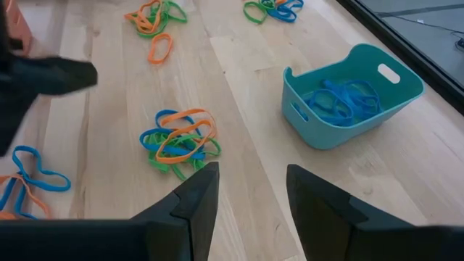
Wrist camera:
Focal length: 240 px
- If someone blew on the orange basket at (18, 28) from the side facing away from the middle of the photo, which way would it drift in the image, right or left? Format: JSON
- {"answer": "right"}
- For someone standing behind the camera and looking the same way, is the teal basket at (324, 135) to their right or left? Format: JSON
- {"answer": "right"}
